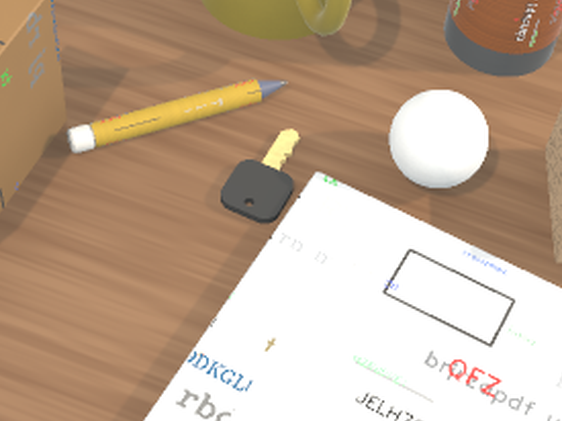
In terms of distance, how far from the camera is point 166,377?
17.49 inches

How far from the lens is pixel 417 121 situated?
18.77 inches

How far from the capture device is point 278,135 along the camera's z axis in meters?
0.509

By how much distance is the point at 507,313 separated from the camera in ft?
1.507
